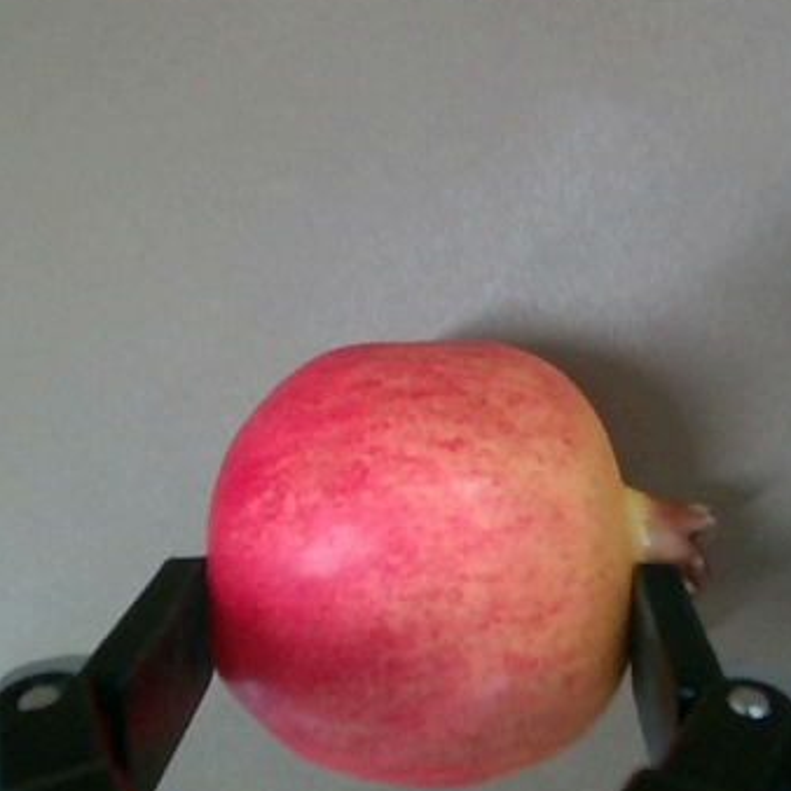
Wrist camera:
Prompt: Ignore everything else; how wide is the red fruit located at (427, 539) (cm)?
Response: Approximately 7.2cm

